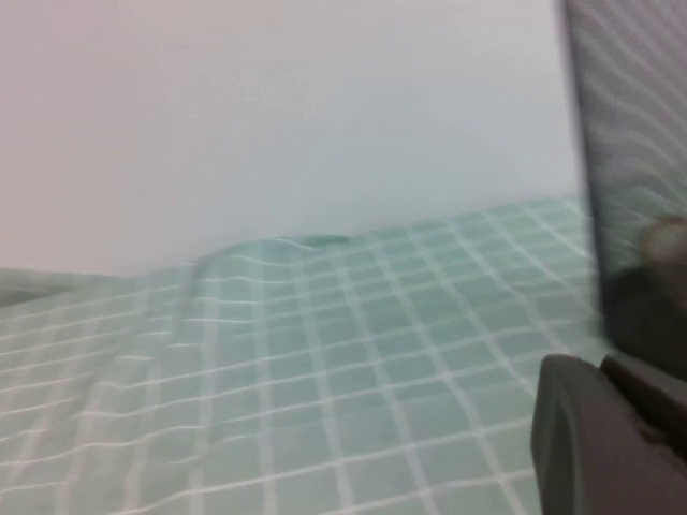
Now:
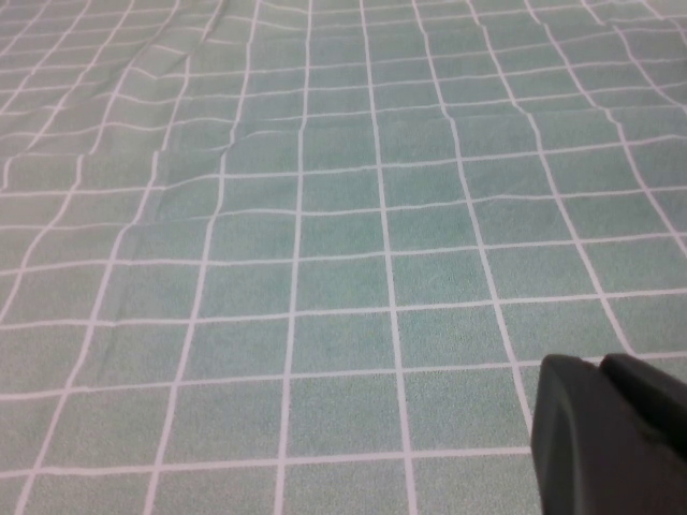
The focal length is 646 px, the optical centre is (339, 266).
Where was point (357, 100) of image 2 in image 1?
[308, 390]
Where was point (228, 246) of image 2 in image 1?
out of view
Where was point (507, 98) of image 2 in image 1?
[438, 373]
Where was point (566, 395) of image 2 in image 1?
on the gripper
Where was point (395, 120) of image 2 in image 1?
[344, 408]
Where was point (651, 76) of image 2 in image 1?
[555, 338]
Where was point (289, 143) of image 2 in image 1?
[250, 445]
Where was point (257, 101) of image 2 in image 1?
[218, 402]
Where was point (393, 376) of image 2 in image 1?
out of view
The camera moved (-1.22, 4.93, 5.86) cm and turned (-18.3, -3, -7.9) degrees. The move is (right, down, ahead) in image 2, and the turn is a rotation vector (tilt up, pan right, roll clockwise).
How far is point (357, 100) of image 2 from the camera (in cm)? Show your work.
In image 1: (308, 390)
Lens distortion: small
Without the rotation = (308, 390) rotated by (18.3, 3, 7.9) degrees = (340, 179)
Disparity in y = 179 - 100 = 79 px
Pixels from centre = 179 - 266 = -87 px
Depth = (focal length × move down - pixels from centre × move ahead) / disparity = (646 × 4.93 - (-87) × 5.86) / 79 = (3184.78 - (-509.82)) / 79 = 3694.6 / 79 = 46.8 cm
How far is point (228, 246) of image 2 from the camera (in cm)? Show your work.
In image 1: out of view, so can't triangulate
Estimated depth ≈ 35.4 cm
